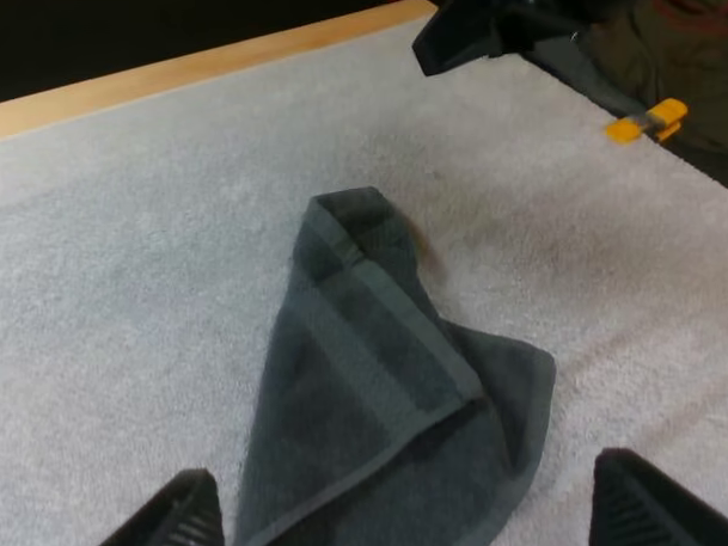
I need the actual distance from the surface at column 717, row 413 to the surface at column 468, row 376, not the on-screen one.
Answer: Roughly 18.1 cm.
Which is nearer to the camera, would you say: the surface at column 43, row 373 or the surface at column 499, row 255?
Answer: That's the surface at column 43, row 373.
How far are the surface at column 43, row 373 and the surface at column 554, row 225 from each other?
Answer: It comes to 42.3 cm.
